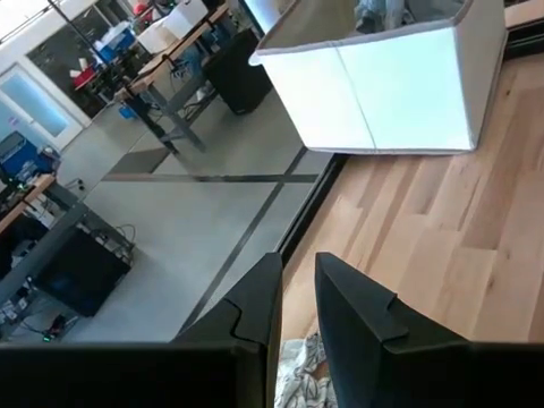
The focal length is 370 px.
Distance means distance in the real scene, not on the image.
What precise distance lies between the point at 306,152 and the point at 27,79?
3174 mm

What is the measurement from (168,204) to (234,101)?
4.076 feet

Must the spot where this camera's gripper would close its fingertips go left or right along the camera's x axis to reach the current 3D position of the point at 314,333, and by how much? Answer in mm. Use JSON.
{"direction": "right", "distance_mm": 42}

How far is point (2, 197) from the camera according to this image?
2523mm

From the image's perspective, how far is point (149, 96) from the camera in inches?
138.30

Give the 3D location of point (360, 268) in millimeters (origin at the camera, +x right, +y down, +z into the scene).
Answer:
(118, 85, 486)

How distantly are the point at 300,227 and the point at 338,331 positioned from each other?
1.694 feet

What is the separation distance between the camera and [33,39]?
3.59 meters

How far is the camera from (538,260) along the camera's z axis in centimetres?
36.9

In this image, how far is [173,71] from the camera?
3728mm

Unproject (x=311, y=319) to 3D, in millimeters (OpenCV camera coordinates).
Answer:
(51, 149, 475)

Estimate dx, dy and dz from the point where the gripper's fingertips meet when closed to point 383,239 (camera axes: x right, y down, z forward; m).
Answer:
(0.142, 0.028, 0.389)

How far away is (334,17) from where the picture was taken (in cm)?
69.2

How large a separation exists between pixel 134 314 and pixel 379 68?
2353 millimetres

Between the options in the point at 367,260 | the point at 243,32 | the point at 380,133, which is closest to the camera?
the point at 367,260

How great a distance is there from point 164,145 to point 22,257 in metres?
2.35

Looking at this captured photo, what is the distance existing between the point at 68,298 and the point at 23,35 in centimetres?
273.6

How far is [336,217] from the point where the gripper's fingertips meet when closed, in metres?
0.48

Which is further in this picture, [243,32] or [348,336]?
[243,32]

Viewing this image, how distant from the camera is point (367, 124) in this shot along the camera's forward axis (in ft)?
1.84

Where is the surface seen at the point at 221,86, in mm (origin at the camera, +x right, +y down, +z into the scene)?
(-498, -1156, 3621)

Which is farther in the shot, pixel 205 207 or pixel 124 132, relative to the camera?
pixel 124 132

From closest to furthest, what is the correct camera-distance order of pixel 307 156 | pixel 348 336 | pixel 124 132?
pixel 348 336 < pixel 307 156 < pixel 124 132

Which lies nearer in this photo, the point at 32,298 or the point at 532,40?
the point at 532,40

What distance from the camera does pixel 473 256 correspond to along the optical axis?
0.41 meters

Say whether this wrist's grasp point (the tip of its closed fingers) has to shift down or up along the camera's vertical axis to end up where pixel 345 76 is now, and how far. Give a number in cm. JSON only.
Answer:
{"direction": "up", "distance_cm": 19.5}

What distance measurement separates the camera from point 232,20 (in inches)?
152.32
